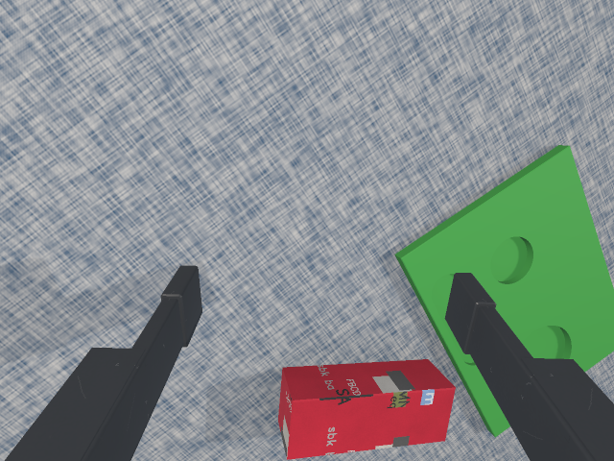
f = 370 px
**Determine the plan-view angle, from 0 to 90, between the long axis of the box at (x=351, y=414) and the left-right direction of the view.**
approximately 5°

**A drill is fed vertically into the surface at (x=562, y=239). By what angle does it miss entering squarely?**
approximately 0°

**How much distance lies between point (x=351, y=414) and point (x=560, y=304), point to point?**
approximately 17.5cm

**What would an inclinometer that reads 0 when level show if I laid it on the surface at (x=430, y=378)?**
approximately 90°

